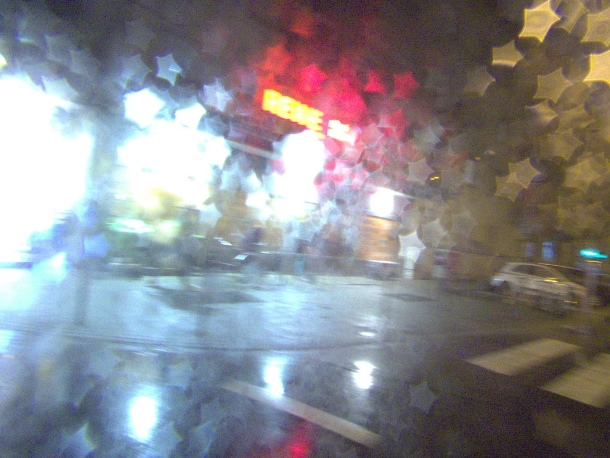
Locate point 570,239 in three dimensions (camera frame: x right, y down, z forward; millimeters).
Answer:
(24688, 996, 34897)

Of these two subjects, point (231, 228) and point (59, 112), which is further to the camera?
point (231, 228)

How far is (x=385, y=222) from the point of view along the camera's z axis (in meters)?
15.8

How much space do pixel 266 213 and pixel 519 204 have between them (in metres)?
22.7

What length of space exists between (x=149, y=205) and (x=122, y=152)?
1.30m

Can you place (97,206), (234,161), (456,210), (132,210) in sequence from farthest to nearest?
(456,210) > (234,161) > (132,210) > (97,206)

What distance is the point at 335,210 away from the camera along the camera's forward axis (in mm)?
13707

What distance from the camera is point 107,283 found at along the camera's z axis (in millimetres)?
7471

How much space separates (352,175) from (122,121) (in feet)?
21.2

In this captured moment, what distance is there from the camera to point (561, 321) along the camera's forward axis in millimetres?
11101

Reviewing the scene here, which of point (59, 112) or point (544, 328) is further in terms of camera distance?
point (544, 328)

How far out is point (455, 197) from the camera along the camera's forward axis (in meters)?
18.4

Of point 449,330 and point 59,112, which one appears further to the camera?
point 59,112

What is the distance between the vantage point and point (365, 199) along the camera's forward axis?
48.5ft

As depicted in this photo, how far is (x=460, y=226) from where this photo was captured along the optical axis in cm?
2066

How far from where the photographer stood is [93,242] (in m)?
8.36

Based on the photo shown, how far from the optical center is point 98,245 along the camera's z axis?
27.7 feet

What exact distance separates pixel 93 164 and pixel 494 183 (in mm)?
22749

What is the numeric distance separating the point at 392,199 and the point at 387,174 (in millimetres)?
2004

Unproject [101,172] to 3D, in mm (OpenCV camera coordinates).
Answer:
(-4516, -1197, 8408)

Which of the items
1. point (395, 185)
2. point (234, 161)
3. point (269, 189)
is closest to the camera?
point (234, 161)

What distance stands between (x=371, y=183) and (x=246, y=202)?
415cm

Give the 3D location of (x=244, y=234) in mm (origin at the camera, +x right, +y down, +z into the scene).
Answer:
(-1772, 153, 11118)
